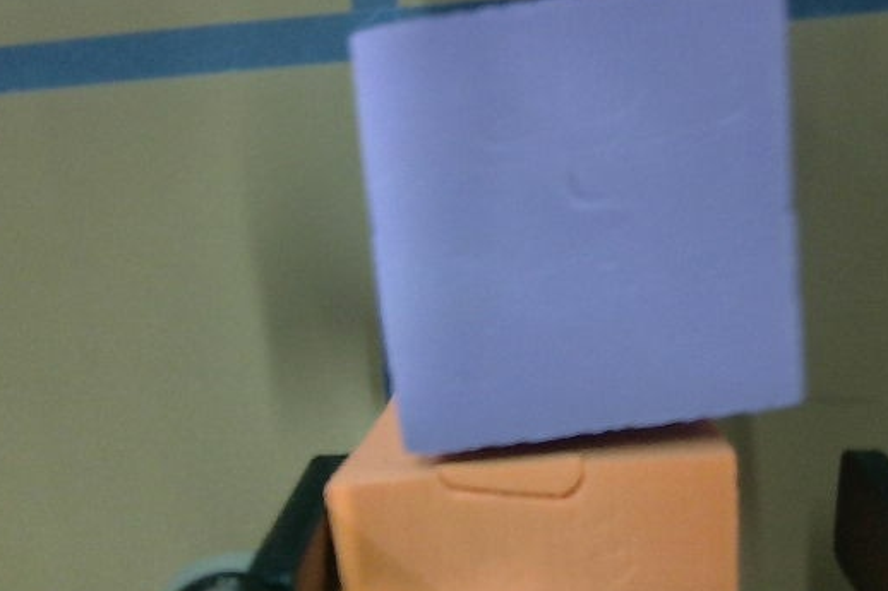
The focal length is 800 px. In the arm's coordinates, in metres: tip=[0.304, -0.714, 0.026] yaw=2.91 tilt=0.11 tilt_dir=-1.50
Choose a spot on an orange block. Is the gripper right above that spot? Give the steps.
Orange block: at (542, 573)
Going straight down, the gripper lands at: (596, 472)
Gap right in the picture ≈ -0.008 m
Gap up in the picture ≈ -0.001 m
Picture right, in the arm's axes = (cos(yaw), sin(yaw)) = (cos(2.91), sin(2.91)) = (-0.973, 0.230)
Picture up, in the arm's axes = (-sin(yaw), cos(yaw)) = (-0.230, -0.973)
Move = gap right × picture right + gap up × picture up = -0.008 × (-0.973, 0.230) + (-0.001) × (-0.230, -0.973) = (0.008, -0.001) m
Target = tip + move = (0.304, -0.714) + (0.008, -0.001) = (0.312, -0.715) m
Distance to move = √(0.008² + (-0.001)²) = 0.008 m
Lined up (within 0.02 m)? 0.008 < 0.02, so yes
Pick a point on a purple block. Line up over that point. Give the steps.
Purple block: at (576, 204)
Going straight down, the gripper lands at: (596, 472)
Gap right in the picture ≈ -0.002 m
Gap up in the picture ≈ 0.054 m
Picture right, in the arm's axes = (cos(yaw), sin(yaw)) = (cos(2.91), sin(2.91)) = (-0.973, 0.230)
Picture up, in the arm's axes = (-sin(yaw), cos(yaw)) = (-0.230, -0.973)
Move = gap right × picture right + gap up × picture up = -0.002 × (-0.973, 0.230) + 0.054 × (-0.230, -0.973) = (-0.010, -0.053) m
Target = tip + move = (0.304, -0.714) + (-0.010, -0.053) = (0.294, -0.767) m
Distance to move = √((-0.010)² + (-0.053)²) = 0.054 m
Already lined up (within 0.02 m)? 0.054 ≥ 0.02, so no
